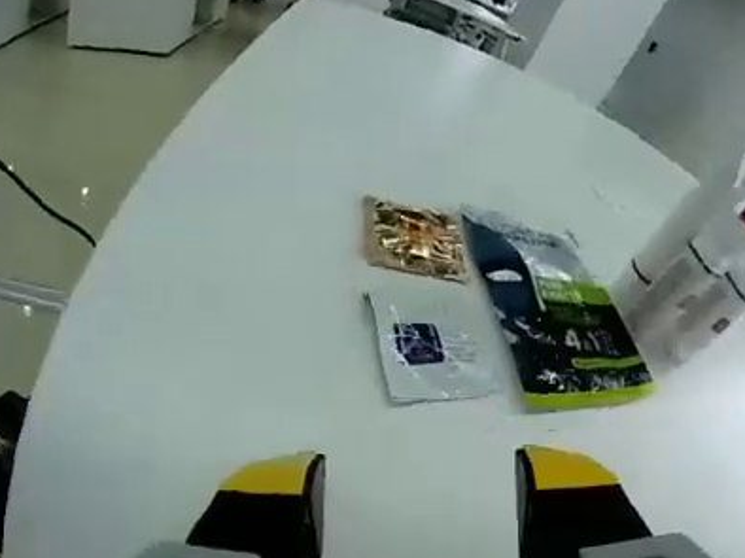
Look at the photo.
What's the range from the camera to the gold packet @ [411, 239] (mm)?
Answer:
239
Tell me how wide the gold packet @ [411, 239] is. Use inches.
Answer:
2.4
